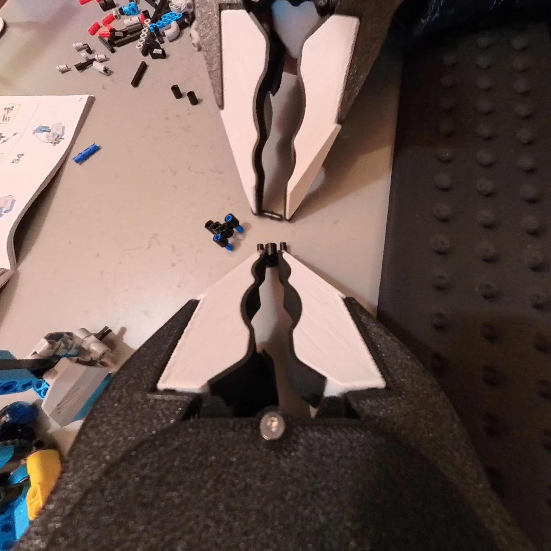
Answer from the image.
What's the depth to the table seen at (x=143, y=208)? Answer in meters. Tell me briefly.
Answer: 0.188m, roughly.
How far do you reckon the surface at (x=189, y=48) is from the table seen at (x=143, y=208)? Answer in meters. Tell me briefly.
Answer: Around 0.189m.
Where along the depth axis is the surface at (x=195, y=390), counting from the camera? Answer in meters. Answer in a sentence.
Answer: It's about 0.063m away.
Tell me the distance from the viewpoint to the surface at (x=345, y=11). Answer in meters. Tell me briefly.
Answer: Around 0.104m.
What is the distance between the camera and the surface at (x=189, y=48)? Answer in meters. Tell me briefly.
Answer: Somewhere near 0.239m.
So how far away from us is the surface at (x=96, y=239) in this picture? Answer in meters. Answer in a sentence.
Answer: It's about 0.184m away.
